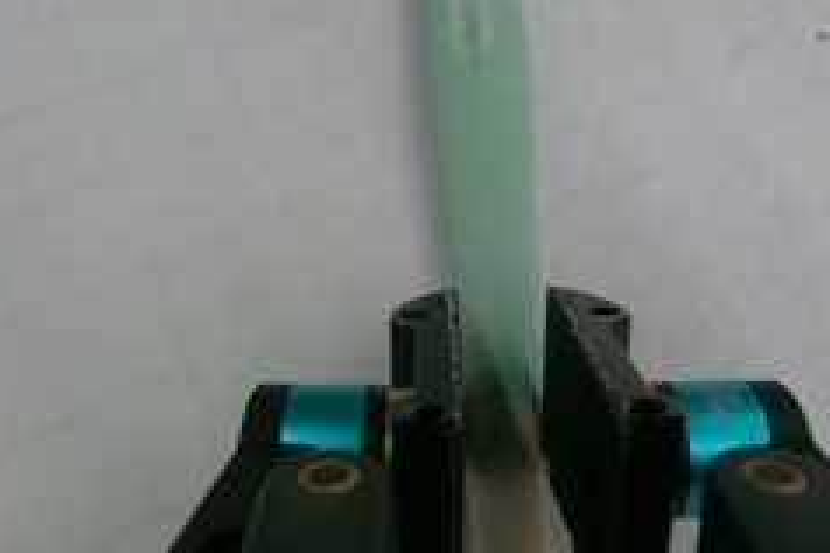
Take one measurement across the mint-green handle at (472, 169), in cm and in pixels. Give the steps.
Real span ≈ 1.6 cm
Opposite edges: (435, 173), (530, 165)
Span in the image = √((530 − 435)² + (173 − 165)²) = 95 px
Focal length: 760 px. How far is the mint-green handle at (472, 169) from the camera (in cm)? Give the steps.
Distance from the camera = focal length × real span / span in the image = 760 × 1.6 / 95 = 12.8 cm
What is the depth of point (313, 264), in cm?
12.3
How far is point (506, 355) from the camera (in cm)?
9.9
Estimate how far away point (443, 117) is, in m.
0.131
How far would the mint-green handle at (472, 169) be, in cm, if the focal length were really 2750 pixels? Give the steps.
Distance from the camera = focal length × real span / span in the image = 2750 × 1.6 / 95 = 46.3 cm
